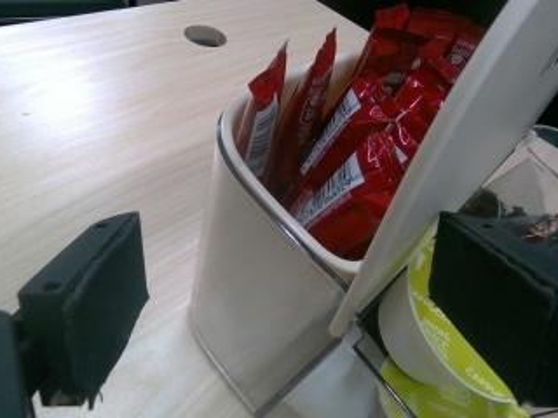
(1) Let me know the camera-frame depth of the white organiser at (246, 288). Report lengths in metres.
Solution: ~0.138 metres
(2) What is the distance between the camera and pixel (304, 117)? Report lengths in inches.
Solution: ~5.4 inches
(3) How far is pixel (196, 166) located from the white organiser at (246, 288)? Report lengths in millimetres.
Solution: ~178 millimetres
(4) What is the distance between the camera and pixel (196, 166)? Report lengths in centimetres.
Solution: ~29.6 centimetres
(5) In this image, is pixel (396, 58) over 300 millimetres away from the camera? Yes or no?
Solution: no
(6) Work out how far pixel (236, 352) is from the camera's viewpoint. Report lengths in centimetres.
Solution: ~17.4 centimetres
